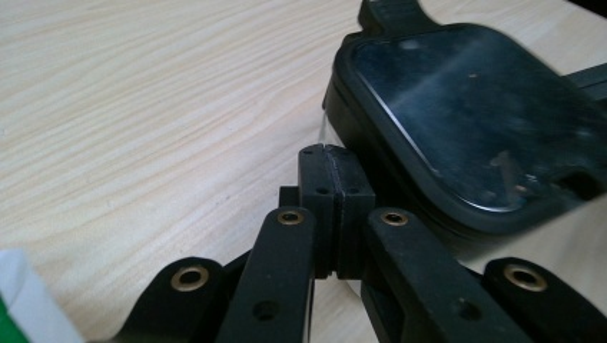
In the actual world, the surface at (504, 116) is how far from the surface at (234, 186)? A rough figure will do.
0.13 m

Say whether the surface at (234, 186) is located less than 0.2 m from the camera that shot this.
Yep

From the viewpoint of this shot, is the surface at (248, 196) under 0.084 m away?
Nope

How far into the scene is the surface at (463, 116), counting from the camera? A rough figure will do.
0.08 m

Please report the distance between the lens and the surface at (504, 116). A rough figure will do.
0.08 m

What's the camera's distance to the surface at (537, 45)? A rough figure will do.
0.29 m

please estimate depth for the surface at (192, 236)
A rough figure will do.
0.15 m

